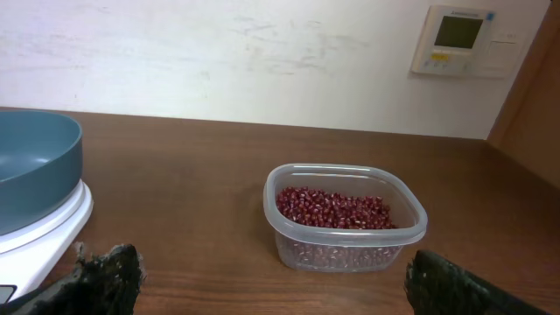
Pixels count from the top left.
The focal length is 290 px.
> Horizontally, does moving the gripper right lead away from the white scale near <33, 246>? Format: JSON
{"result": true}
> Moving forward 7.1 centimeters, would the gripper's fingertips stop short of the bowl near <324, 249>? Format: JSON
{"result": true}
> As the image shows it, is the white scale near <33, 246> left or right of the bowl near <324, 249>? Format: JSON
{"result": "left"}
